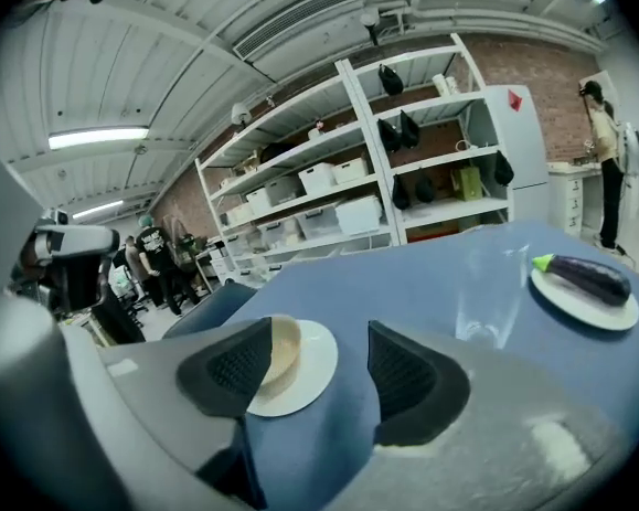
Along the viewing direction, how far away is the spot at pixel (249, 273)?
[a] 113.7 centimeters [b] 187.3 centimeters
[b]

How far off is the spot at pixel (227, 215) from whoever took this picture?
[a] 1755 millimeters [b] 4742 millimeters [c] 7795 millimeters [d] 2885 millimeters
[a]

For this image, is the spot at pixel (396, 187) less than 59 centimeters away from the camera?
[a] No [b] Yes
[a]

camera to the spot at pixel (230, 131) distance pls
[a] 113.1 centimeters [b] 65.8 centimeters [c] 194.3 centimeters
[c]

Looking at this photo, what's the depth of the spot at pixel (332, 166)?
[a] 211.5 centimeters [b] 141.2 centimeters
[b]

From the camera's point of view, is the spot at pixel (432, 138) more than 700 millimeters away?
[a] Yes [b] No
[a]

